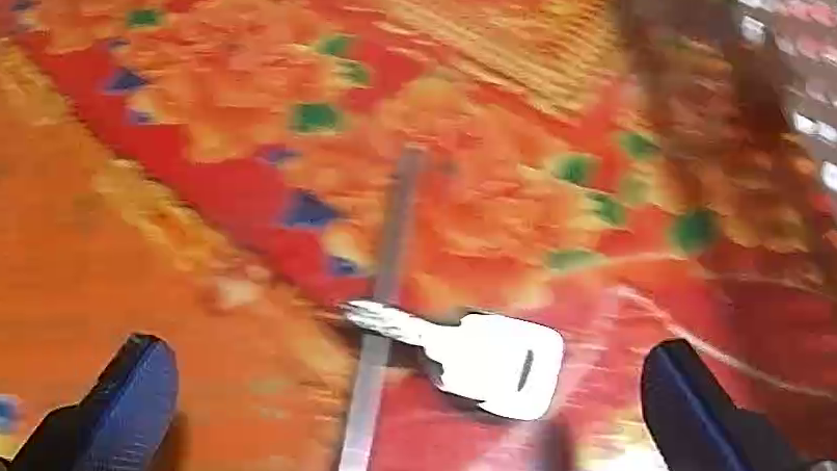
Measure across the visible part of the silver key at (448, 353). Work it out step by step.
Physical size ≈ 5.3 cm
Endpoints: (364, 333), (558, 379)
Size in pixels = √((558 − 364)² + (379 − 333)²) = 199 px
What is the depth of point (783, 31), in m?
0.190
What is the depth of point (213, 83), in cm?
23.3
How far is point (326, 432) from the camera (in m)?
0.156
